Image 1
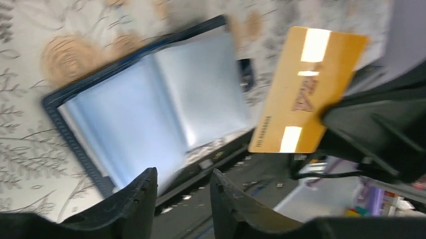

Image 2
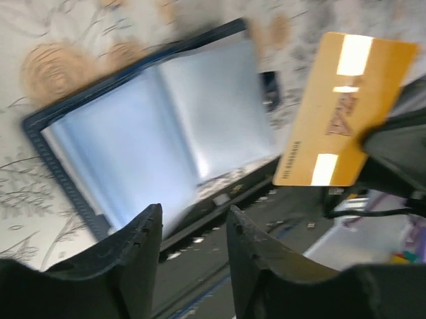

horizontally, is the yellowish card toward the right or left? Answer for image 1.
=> right
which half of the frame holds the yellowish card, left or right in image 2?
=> right
